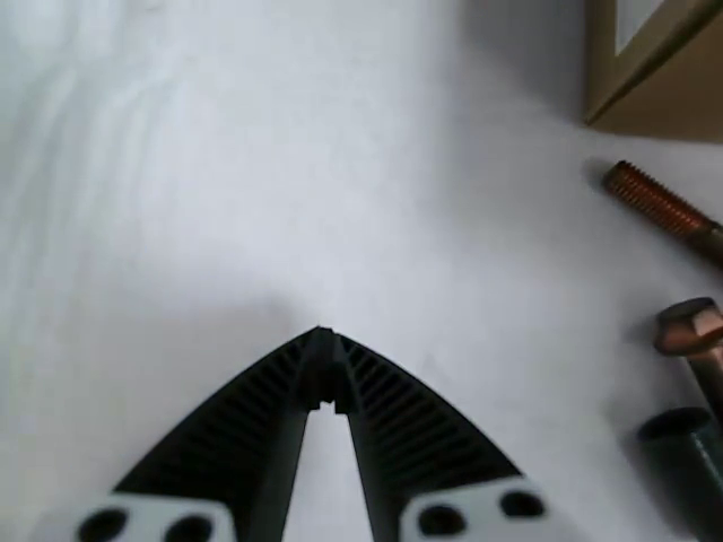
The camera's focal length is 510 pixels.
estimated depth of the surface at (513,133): 16.0 cm.
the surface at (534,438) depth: 14.4 cm.
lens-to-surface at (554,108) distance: 16.1 cm.
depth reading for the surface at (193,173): 15.9 cm.
